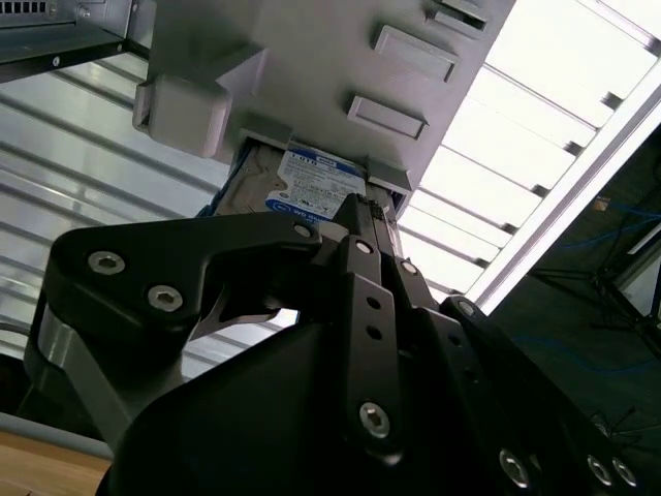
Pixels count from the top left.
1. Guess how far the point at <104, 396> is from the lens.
Looks like 2.7 in.
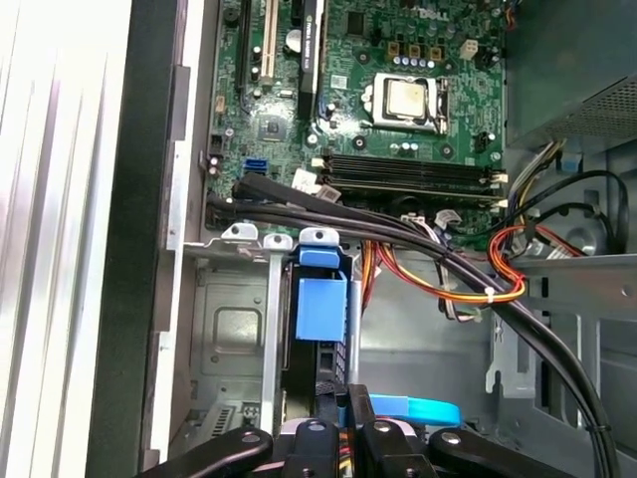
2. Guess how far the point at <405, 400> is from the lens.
Looks like 6.5 in.
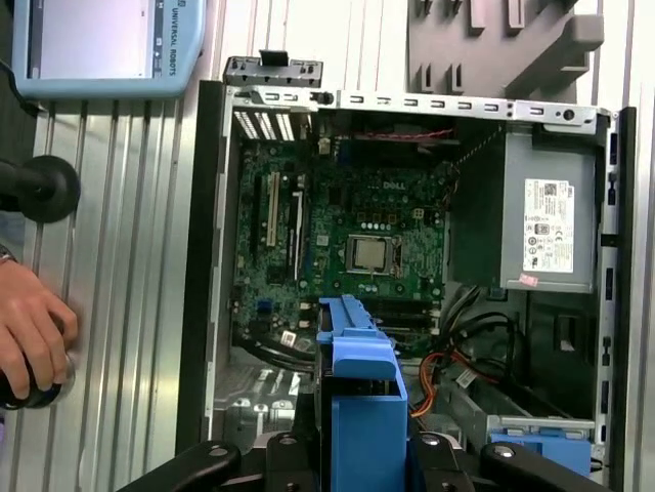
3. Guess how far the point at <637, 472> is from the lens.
Looks like 19.1 in.
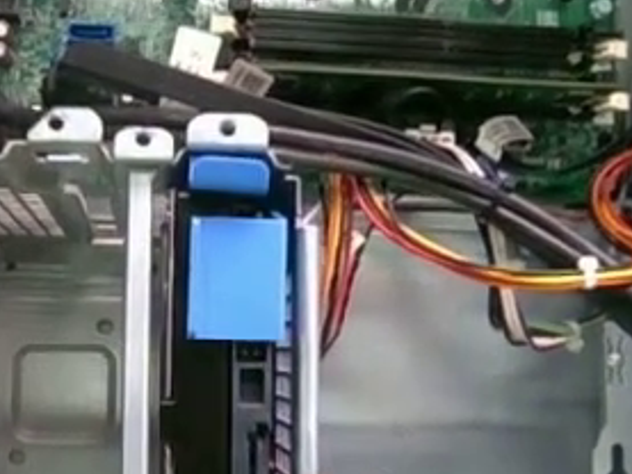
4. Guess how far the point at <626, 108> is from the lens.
Looks like 13.8 in.
